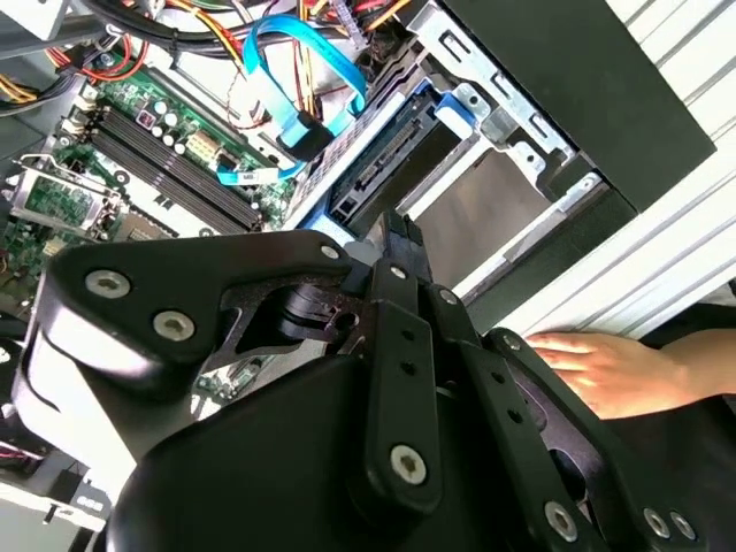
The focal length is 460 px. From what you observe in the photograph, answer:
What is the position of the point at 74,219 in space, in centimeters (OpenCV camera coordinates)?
(-23.9, -4.5, 36.8)

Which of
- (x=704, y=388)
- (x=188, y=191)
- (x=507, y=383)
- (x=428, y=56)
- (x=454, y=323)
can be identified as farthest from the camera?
(x=704, y=388)

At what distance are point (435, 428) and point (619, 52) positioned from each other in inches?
6.02

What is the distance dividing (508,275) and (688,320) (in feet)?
1.19

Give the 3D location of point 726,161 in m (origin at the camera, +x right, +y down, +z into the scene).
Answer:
(0.284, -0.089, 0.356)

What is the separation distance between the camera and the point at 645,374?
16.81 inches

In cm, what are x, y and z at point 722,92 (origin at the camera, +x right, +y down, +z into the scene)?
(26.1, -13.3, 32.9)

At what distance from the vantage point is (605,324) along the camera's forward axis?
0.45 metres

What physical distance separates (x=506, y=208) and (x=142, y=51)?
0.25m

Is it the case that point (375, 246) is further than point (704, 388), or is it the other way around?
point (704, 388)

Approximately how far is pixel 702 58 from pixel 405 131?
26.8 centimetres

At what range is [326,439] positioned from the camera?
7.1 centimetres

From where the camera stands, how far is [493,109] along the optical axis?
7.40 inches

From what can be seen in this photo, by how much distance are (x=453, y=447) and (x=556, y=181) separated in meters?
0.14

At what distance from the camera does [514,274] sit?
20.6 cm

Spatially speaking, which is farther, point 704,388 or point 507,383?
point 704,388

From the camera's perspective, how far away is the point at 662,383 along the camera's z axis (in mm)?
426

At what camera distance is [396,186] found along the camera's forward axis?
206 millimetres

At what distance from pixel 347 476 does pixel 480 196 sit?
0.27 m

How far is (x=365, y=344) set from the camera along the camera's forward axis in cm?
9.3

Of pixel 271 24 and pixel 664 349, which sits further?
pixel 664 349

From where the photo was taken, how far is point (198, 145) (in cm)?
32.2

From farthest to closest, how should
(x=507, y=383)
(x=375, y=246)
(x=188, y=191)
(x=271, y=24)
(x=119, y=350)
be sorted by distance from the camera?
(x=188, y=191), (x=271, y=24), (x=375, y=246), (x=507, y=383), (x=119, y=350)
